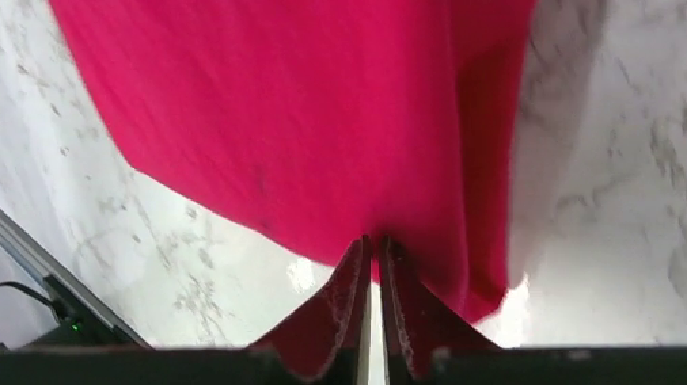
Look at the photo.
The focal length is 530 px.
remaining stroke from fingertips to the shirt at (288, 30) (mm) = 35
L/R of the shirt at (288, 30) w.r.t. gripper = left
